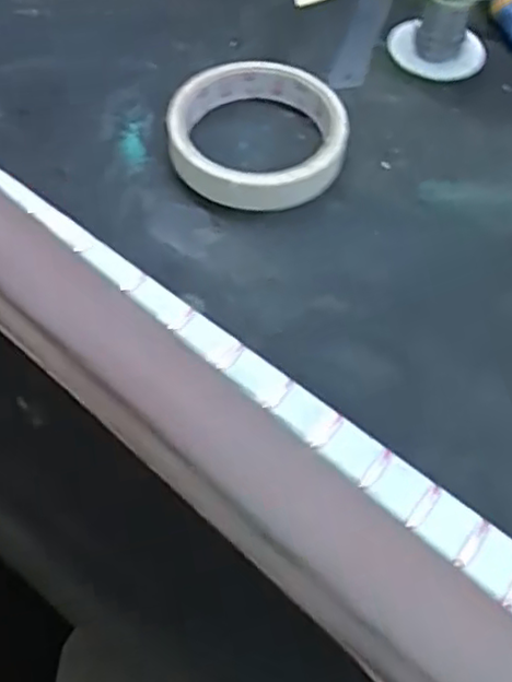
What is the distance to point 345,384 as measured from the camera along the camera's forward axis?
30.7 centimetres

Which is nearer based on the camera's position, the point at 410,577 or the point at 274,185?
the point at 410,577

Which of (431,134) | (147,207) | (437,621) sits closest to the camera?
(437,621)

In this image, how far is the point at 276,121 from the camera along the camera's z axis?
39.0 centimetres

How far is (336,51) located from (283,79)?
6.2 cm

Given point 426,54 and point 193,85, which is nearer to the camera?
point 193,85

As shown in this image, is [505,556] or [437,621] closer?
[437,621]

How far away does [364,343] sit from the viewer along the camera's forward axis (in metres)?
0.32

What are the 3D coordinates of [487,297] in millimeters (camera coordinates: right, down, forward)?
(103, -20, 334)

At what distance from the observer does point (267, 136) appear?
385 mm

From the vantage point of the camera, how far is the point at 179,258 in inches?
13.19

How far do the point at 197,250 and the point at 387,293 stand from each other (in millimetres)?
89

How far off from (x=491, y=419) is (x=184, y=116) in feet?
0.70

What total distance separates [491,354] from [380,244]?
2.80 inches

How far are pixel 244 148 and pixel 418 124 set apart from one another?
0.325 ft

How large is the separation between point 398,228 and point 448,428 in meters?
0.11

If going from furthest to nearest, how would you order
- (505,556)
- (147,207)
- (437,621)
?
(147,207)
(505,556)
(437,621)

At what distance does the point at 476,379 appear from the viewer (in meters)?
0.31

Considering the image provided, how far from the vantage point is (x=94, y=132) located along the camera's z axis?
375mm

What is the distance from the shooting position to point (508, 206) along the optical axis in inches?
14.40

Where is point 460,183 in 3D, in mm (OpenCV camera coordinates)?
(104, -82, 375)

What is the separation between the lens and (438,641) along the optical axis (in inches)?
7.33

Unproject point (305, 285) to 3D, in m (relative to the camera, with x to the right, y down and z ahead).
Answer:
(0.022, -0.026, 0.329)
